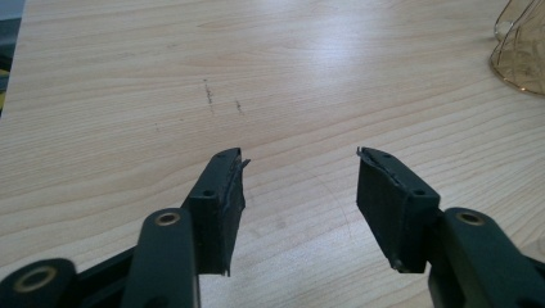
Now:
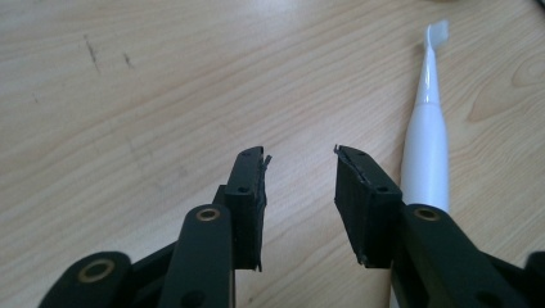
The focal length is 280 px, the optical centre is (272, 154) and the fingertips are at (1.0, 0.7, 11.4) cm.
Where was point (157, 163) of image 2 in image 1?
[257, 210]
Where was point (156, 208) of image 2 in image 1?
[252, 255]
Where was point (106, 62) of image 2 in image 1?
[219, 105]
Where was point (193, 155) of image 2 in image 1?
[292, 209]
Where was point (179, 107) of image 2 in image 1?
[282, 158]
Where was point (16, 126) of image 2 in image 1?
[137, 149]
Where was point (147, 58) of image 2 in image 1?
[256, 107]
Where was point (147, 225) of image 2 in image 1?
[242, 271]
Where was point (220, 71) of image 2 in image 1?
[322, 130]
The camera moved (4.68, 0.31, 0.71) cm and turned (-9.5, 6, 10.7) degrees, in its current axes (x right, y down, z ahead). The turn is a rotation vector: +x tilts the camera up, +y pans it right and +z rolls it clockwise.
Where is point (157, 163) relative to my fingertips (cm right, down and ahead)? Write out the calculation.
Match in image 1: (257, 210)
Lens distortion: small
Corrected for the turn = (257, 210) rotated by (9.5, -6, -10.7) degrees = (234, 168)
Parallax in x = 234 - 157 = 77 px
Pixels from centre = 234 - 272 = -38 px
Depth = (focal length × move right - pixels from centre × move ahead) / parallax = (280 × 4.68 - (-38) × 0.71) / 77 = (1310.4 - (-26.98)) / 77 = 1337.38 / 77 = 17.4 cm
Right of the camera = (x - centre x) × depth / focal length = (157 - 272) × 17.4 / 280 = -7.1 cm
Down from the camera = (y - centre y) × depth / focal length = (163 - 154) × 17.4 / 280 = 0.6 cm
From the fingertips = (right, down, depth) - fingertips = (-7.1, 0.6, 17.4) - (1.0, 0.7, 11.4) = (-8.1, -0.1, 6.0) cm
Would the fingertips close on that exact spot? no
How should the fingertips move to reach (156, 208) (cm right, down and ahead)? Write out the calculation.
Match in image 1: (252, 255)
Lens distortion: small
Corrected for the turn = (252, 255) rotated by (9.5, -6, -10.7) degrees = (238, 210)
Parallax in x = 238 - 156 = 82 px
Pixels from centre = 238 - 272 = -34 px
Depth = (focal length × move right - pixels from centre × move ahead) / parallax = (280 × 4.68 - (-34) × 0.71) / 82 = (1310.4 - (-24.14)) / 82 = 1334.54 / 82 = 16.3 cm
Right of the camera = (x - centre x) × depth / focal length = (156 - 272) × 16.3 / 280 = -6.8 cm
Down from the camera = (y - centre y) × depth / focal length = (208 - 154) × 16.3 / 280 = 3.1 cm
From the fingertips = (right, down, depth) - fingertips = (-6.8, 3.1, 16.3) - (1.0, 0.7, 11.4) = (-7.8, 2.4, 4.9) cm
Would the fingertips close on that exact spot? no
